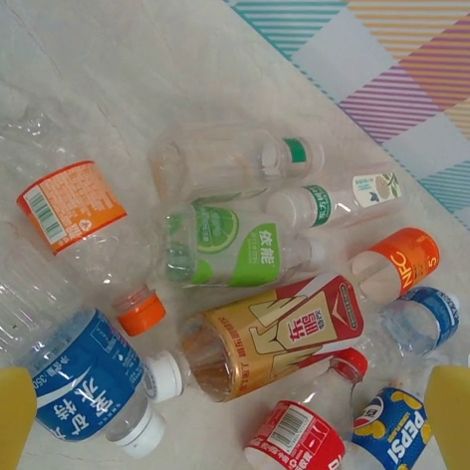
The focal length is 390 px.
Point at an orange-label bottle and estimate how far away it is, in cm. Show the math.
Location: (71, 203)
Endpoints: (34, 224), (106, 184)
Size in pixels = sqrt((106 - 34)^2 + (224 - 184)^2) = 82 px
Actual size ≈ 4.8 cm
Distance from the camera = focal length * actual size / size in pixels = 390 * 4.8 / 82 = 22.8 cm
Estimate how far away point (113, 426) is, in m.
0.221
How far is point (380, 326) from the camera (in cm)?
37.3
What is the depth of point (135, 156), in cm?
32.0
